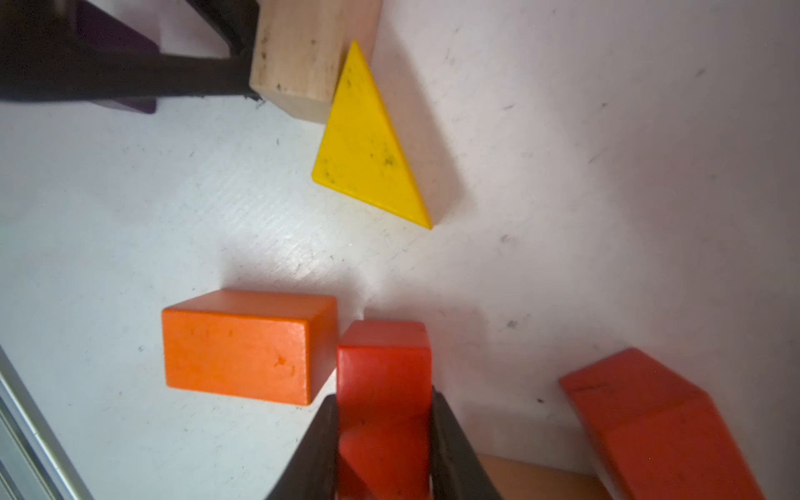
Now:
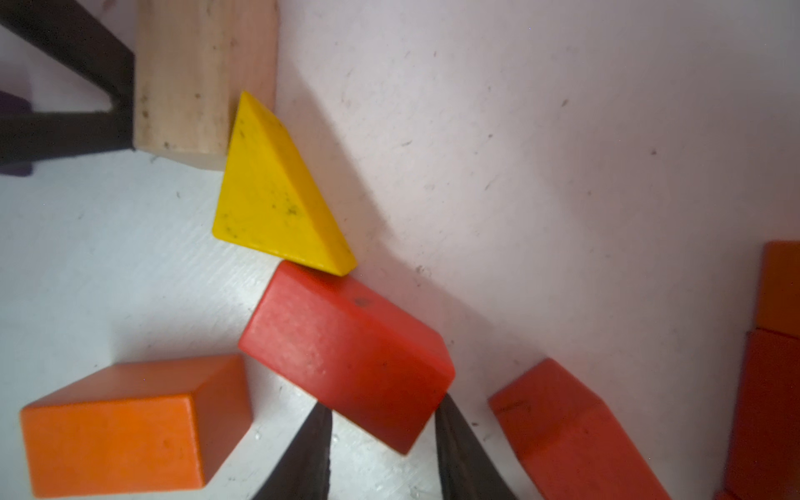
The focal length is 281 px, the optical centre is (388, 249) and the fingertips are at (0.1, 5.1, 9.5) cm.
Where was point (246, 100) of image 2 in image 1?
[356, 49]
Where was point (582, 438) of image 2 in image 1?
[676, 427]
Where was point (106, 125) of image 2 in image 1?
[226, 69]
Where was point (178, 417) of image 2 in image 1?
[293, 339]
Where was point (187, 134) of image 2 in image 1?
[298, 78]
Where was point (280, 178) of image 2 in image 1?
[381, 128]
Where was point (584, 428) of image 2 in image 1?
[680, 417]
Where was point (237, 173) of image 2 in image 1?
[340, 121]
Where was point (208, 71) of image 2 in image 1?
[326, 17]
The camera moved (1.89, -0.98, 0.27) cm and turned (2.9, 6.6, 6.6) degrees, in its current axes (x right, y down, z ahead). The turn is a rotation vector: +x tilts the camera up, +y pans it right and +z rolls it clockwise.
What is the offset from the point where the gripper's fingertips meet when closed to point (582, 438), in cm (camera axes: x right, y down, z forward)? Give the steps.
Same point in image 1: (676, 427)
Lens distortion: small
Without the rotation = (676, 427) rotated by (-2.9, -6.6, -6.6) degrees = (640, 397)
Disparity in x = 640 - 582 = 58 px
Pixels from centre = 640 - 388 = 252 px
Depth = (focal length × move right - pixels from centre × move ahead) / disparity = (281 × 1.89 - 252 × 0.27) / 58 = (531.09 - 68.04) / 58 = 463.05 / 58 = 8.0 cm
Right of the camera ≈ 5.5 cm
Down from the camera ≈ 5.0 cm
From the fingertips = (right, down, depth) - fingertips = (5.5, 5.0, 8.0) - (0.1, 5.1, 9.5) = (5.4, -0.1, -1.5) cm
If I closed now, would that point be between the fingertips? no
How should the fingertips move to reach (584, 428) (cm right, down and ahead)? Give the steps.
Same point in image 1: (680, 417)
Lens distortion: small
Without the rotation = (680, 417) rotated by (-2.9, -6.6, -6.6) degrees = (642, 387)
Disparity in x = 642 - 584 = 58 px
Pixels from centre = 642 - 388 = 254 px
Depth = (focal length × move right - pixels from centre × move ahead) / disparity = (281 × 1.89 - 254 × 0.27) / 58 = (531.09 - 68.58) / 58 = 462.51 / 58 = 8.0 cm
Right of the camera ≈ 5.6 cm
Down from the camera ≈ 4.7 cm
From the fingertips = (right, down, depth) - fingertips = (5.6, 4.7, 8.0) - (0.1, 5.1, 9.5) = (5.5, -0.4, -1.5) cm
If I closed now, would that point be between the fingertips? no
